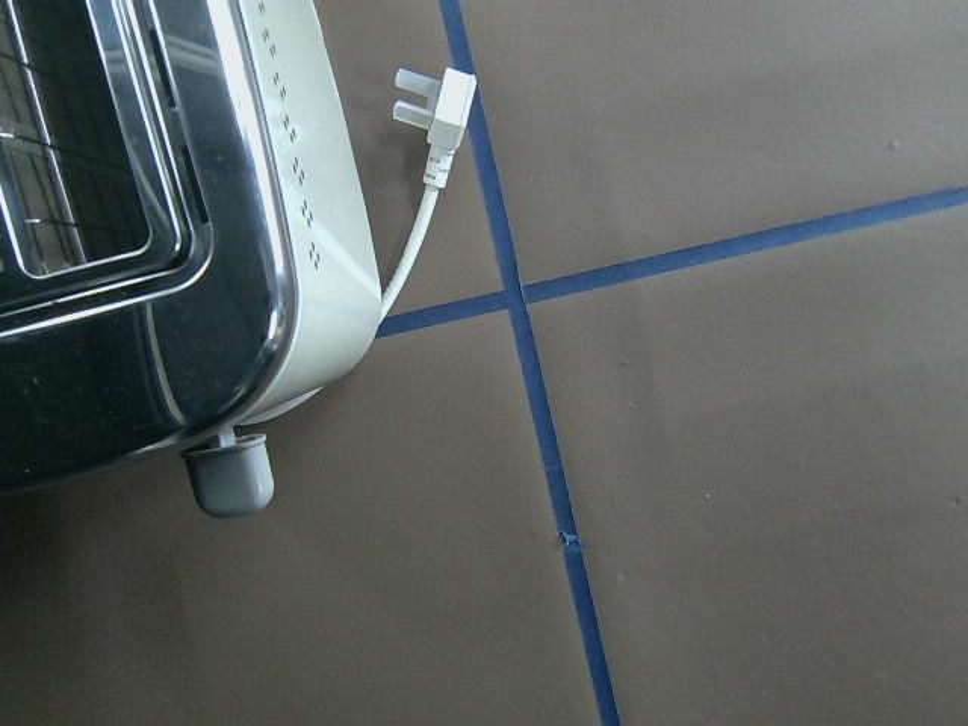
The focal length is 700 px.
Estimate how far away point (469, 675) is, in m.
0.38
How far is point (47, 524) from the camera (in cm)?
37.6
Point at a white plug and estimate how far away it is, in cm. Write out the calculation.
Location: (448, 97)
Opposite edges: (394, 115), (463, 133)
Apparent size = sqrt((463 - 394)^2 + (133 - 115)^2) = 71 px
True size: about 3.5 cm
Depth = focal length * true size / apparent size = 700 * 3.5 / 71 = 34.5 cm
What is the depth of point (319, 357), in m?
0.25
